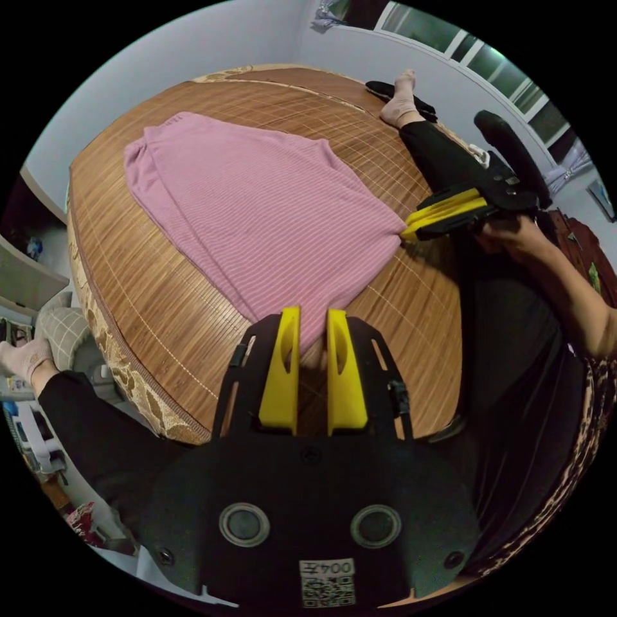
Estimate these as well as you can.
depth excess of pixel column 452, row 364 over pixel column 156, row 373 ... 9.4 centimeters
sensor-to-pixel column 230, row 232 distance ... 19.5 centimeters
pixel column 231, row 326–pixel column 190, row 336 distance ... 5.1 centimeters
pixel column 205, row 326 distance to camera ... 18.5 centimeters
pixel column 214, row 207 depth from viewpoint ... 19.6 centimeters
